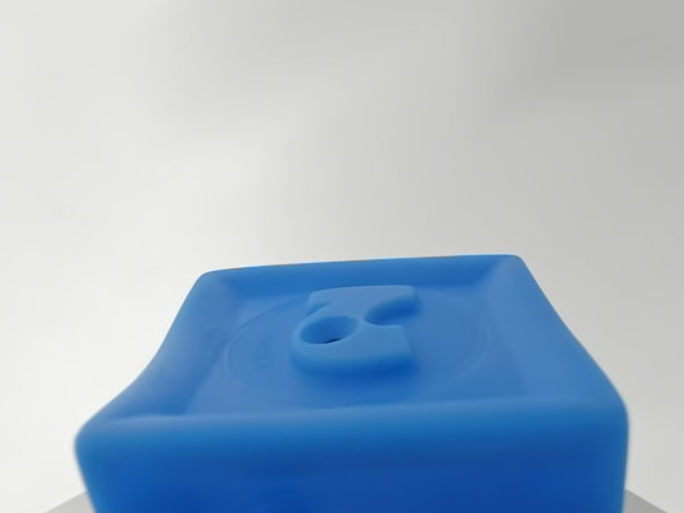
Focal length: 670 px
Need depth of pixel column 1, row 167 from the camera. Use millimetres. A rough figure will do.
246 millimetres
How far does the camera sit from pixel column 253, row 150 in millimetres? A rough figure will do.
239 millimetres
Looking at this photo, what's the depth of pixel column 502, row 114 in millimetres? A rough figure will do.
230 millimetres
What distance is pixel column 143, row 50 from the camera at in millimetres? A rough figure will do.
232 millimetres
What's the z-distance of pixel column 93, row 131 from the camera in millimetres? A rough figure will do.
241 millimetres
